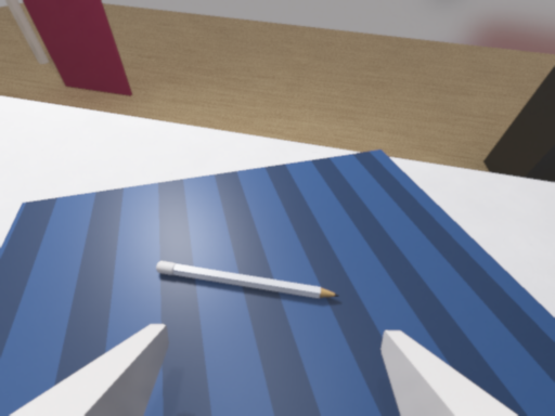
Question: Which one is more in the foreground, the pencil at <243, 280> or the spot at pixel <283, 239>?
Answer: pencil at <243, 280>

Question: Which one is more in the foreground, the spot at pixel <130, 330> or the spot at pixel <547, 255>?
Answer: spot at pixel <130, 330>

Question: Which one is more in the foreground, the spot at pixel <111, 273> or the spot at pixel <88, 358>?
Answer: spot at pixel <88, 358>

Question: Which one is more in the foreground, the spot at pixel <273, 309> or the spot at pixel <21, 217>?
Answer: spot at pixel <273, 309>

